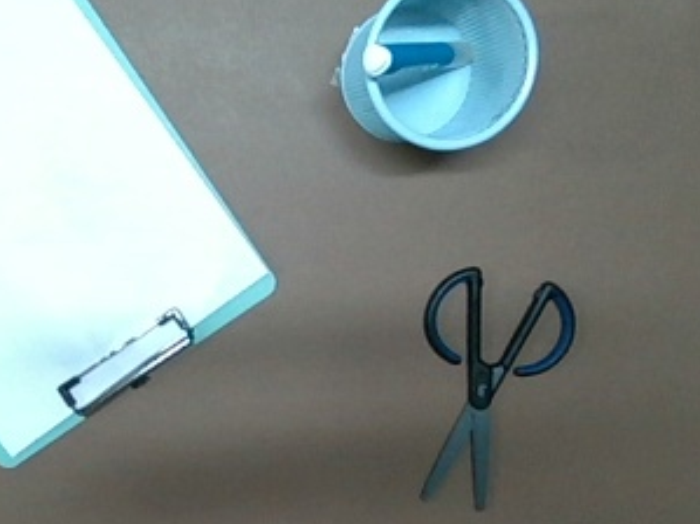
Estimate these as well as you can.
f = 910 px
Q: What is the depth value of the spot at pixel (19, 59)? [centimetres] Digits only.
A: 54.9
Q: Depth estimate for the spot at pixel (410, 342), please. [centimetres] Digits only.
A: 60.5
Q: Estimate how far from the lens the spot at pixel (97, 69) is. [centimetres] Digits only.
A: 55.7
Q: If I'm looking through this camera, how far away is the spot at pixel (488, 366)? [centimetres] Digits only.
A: 61.2
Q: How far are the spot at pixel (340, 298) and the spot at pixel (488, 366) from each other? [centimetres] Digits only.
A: 10.8
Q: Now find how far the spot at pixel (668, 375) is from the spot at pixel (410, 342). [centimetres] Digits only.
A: 17.4
